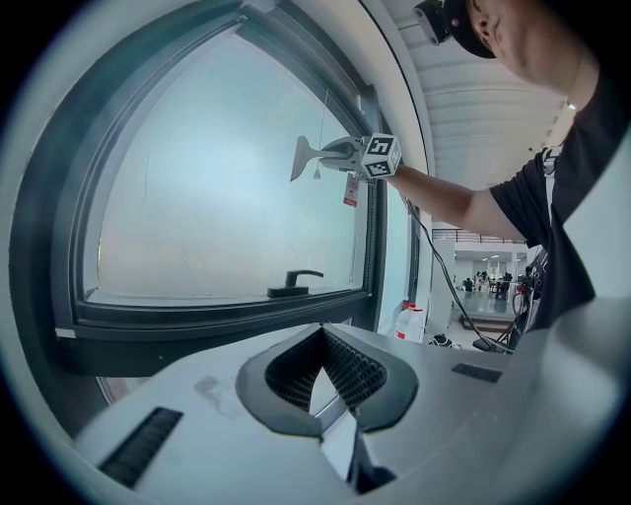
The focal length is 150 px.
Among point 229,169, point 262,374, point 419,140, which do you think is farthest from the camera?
point 419,140

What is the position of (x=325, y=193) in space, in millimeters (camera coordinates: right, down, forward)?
(26, -202, 497)

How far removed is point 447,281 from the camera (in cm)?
224.8

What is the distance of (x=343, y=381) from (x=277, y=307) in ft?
0.80

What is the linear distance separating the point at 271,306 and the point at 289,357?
0.23 m

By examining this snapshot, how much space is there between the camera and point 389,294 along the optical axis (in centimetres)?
121.4

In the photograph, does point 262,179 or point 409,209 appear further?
point 409,209

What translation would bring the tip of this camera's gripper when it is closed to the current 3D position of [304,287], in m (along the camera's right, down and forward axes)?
(-0.045, 0.040, 0.274)

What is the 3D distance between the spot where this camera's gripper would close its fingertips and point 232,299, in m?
0.23

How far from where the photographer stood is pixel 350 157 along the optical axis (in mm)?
337

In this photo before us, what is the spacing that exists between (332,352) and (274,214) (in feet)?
1.09

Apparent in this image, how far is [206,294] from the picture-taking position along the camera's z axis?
0.24m

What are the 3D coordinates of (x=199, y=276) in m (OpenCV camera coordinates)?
(-0.221, 0.046, 0.233)

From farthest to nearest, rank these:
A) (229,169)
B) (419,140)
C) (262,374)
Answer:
(419,140) > (229,169) > (262,374)

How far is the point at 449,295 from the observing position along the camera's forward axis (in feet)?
7.24

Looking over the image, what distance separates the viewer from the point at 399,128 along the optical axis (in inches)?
45.54

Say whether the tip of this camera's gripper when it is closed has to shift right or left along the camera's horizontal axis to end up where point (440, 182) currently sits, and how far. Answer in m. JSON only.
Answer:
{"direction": "right", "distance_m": 0.310}

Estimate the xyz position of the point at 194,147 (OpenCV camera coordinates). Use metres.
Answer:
(-0.240, -0.204, 0.204)

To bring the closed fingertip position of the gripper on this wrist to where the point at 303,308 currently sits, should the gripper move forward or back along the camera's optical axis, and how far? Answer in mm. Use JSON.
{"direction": "forward", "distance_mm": 237}

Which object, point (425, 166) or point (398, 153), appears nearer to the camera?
point (398, 153)

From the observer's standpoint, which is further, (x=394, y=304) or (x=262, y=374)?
(x=394, y=304)

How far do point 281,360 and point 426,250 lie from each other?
3365 mm

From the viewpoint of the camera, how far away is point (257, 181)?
0.32m

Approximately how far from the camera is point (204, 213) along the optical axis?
23.7cm

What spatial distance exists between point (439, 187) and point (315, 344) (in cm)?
44.2

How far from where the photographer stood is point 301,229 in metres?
0.42

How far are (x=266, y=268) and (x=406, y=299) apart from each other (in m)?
2.24
